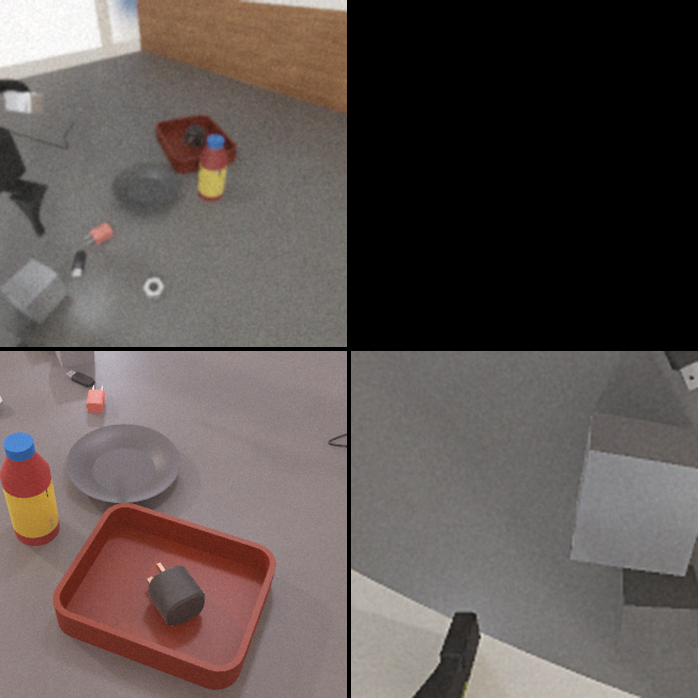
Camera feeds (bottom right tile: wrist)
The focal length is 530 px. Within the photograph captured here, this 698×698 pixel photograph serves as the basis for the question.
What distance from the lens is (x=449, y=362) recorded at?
251mm

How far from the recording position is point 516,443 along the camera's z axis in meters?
0.27

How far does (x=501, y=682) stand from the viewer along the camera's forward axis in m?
1.52

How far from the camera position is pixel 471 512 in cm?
29.0
